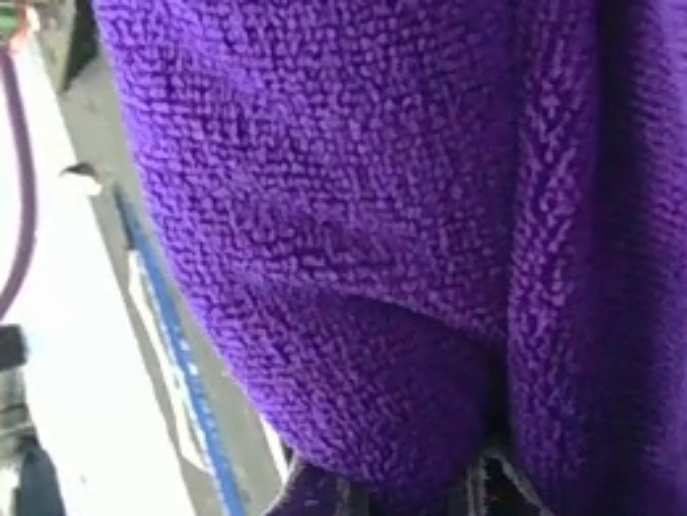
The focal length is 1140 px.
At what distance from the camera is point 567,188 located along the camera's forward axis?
107mm

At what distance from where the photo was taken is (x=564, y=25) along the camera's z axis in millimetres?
104

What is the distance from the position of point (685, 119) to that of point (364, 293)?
0.119 feet

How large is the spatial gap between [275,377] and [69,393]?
0.528 meters

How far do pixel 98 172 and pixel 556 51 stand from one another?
287 millimetres

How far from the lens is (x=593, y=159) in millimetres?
107

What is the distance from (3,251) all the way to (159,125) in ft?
2.140

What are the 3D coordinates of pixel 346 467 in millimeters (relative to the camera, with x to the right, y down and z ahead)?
(0, 21, 115)

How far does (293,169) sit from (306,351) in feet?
0.062

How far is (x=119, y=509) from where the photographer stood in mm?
559

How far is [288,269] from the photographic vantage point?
115 millimetres

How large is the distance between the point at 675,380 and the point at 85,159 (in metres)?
0.316

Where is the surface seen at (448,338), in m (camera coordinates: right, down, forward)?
(0.011, 0.008, 0.116)

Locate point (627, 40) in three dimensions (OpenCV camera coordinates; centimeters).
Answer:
(2.6, -2.0, 10.3)

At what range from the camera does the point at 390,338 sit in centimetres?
11.5

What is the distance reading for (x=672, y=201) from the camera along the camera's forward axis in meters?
0.101

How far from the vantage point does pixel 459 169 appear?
10.7 centimetres

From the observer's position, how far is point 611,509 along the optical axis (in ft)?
0.382
